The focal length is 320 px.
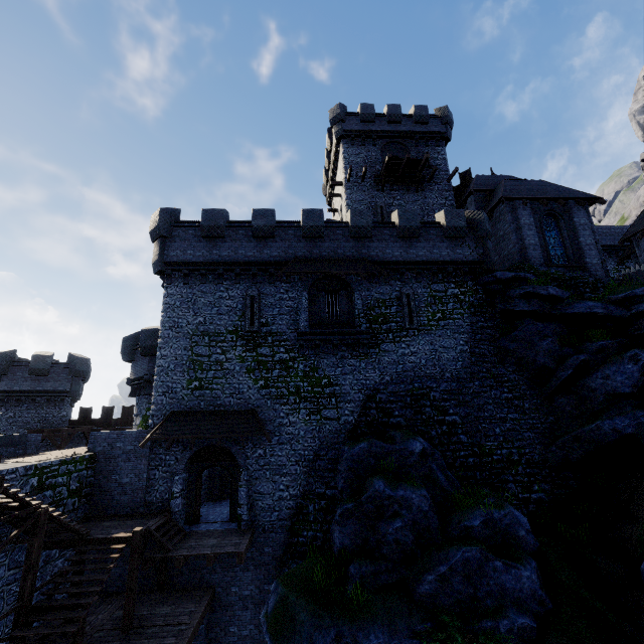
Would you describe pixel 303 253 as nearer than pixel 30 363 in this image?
Yes

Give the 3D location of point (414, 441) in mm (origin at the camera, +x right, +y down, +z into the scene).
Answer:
(4249, 5503, 14859)

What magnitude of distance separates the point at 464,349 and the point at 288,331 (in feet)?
34.0

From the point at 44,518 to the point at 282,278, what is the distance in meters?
14.4

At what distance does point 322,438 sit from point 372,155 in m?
25.1

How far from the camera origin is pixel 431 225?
2055 centimetres

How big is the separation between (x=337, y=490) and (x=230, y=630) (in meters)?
7.58

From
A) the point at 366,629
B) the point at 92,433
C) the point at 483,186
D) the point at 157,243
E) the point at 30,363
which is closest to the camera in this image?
the point at 366,629

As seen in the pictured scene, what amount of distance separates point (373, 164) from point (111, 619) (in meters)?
33.3

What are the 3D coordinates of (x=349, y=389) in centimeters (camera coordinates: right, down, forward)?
(153, 376, 1784)

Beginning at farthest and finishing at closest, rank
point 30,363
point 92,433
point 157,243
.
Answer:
1. point 30,363
2. point 157,243
3. point 92,433

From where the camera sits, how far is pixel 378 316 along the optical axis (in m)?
19.2

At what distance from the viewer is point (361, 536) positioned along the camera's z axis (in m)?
12.9

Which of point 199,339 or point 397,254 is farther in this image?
point 397,254

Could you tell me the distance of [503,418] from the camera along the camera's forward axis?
17328mm

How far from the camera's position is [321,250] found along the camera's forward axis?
64.6 feet

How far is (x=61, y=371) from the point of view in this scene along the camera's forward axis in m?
29.4

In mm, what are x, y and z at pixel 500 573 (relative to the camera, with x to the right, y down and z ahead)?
(6158, 8656, 11102)

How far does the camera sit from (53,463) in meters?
13.3

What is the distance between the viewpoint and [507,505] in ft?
42.7

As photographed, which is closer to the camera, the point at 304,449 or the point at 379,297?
the point at 304,449

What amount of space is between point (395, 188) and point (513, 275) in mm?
14056

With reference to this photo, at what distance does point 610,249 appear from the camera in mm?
35688
